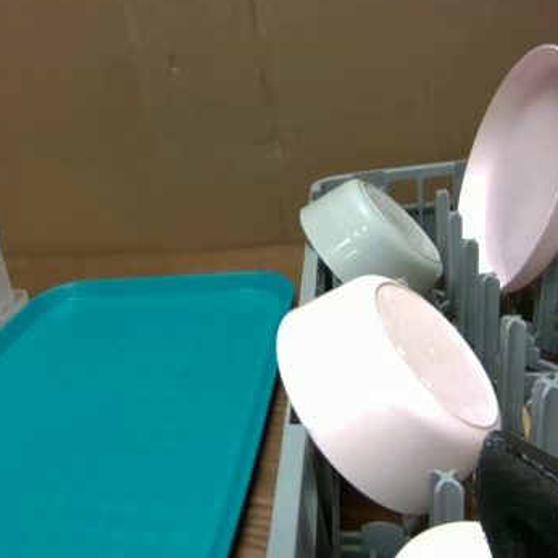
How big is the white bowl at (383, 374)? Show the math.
True size ≈ 9.5 cm
Opposite edges: (315, 300), (450, 469)
Size in the image = √((450 - 315)² + (469 - 300)²) = 216 px
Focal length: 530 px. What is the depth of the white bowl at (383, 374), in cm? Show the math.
Depth = focal length × true size / size in the image = 530 × 9.5 / 216 = 23.3 cm
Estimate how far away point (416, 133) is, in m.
0.551
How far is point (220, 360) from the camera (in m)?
0.446
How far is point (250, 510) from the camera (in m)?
0.304
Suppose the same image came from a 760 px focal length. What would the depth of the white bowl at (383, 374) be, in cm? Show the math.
Depth = focal length × true size / size in the image = 760 × 9.5 / 216 = 33.4 cm
